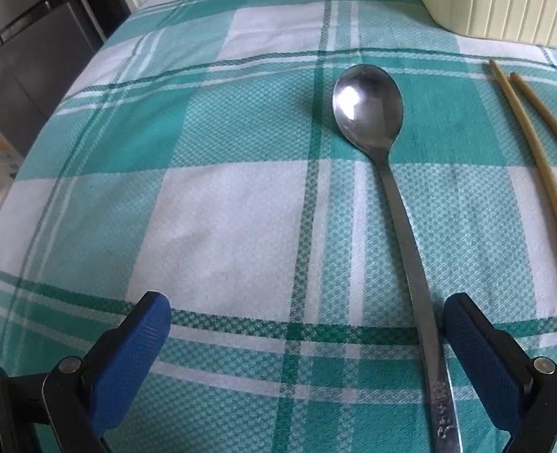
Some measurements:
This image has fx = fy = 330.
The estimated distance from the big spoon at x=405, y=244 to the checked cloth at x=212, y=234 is 8.3 cm.
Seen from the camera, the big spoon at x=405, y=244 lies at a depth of 12.3 cm.
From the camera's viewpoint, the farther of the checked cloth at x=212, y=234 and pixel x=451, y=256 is the checked cloth at x=212, y=234.
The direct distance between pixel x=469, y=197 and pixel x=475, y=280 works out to 3.9 cm.
